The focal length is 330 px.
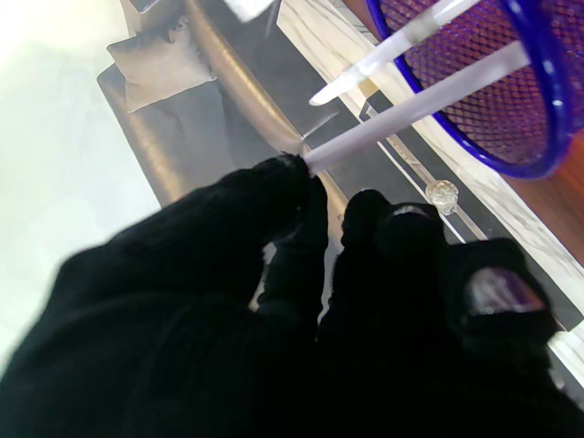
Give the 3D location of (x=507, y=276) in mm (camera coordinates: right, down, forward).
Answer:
(45, 12, 65)

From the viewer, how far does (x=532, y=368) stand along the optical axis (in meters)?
0.059

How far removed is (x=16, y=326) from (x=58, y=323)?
23.83 inches

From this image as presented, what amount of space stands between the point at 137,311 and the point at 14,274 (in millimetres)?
630

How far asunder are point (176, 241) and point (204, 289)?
1.2cm

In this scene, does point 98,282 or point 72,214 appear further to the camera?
point 72,214

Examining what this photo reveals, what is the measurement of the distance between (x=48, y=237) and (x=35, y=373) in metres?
0.601

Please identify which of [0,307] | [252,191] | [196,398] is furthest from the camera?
[0,307]

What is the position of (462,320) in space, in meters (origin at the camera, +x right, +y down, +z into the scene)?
(0.035, 0.021, 0.065)

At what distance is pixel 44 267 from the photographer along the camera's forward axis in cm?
54.2

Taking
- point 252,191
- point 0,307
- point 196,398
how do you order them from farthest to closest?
point 0,307
point 252,191
point 196,398

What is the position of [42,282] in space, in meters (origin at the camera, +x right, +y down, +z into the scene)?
(-0.370, 0.095, 0.536)

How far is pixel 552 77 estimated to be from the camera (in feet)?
0.221

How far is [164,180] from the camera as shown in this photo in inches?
21.27

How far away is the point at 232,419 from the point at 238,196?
1.92 inches

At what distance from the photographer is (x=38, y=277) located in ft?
1.770

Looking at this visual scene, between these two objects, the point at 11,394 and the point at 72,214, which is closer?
the point at 11,394

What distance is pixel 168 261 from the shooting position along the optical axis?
0.070 m

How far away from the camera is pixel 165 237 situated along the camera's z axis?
0.072m

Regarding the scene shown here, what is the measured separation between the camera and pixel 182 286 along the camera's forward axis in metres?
0.069

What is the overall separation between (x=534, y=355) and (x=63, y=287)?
90 millimetres

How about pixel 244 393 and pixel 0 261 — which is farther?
pixel 0 261

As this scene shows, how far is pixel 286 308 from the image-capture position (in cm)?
11.6
